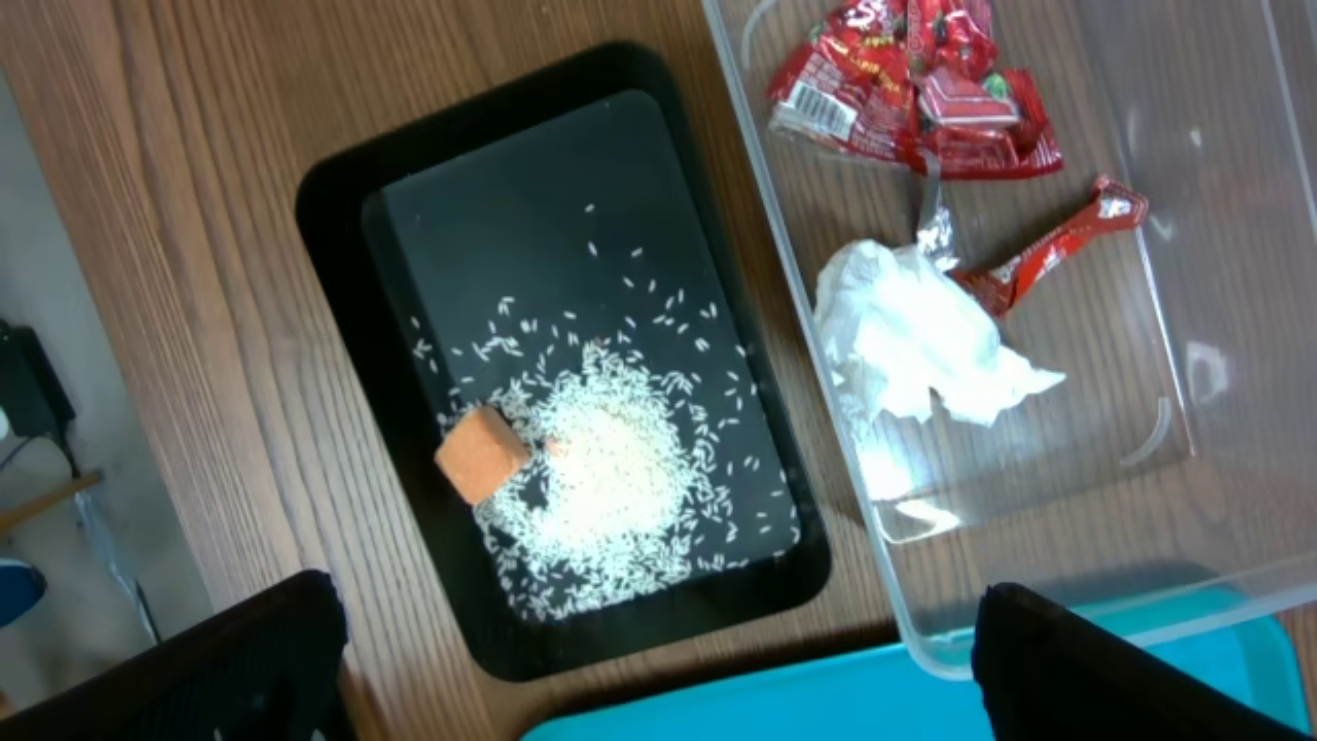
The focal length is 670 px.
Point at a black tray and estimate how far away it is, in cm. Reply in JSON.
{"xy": [468, 233], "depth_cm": 33.9}
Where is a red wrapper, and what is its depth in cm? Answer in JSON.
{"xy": [1114, 213], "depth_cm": 29.7}
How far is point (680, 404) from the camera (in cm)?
34.2
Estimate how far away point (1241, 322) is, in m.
0.315
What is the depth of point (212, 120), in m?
0.345
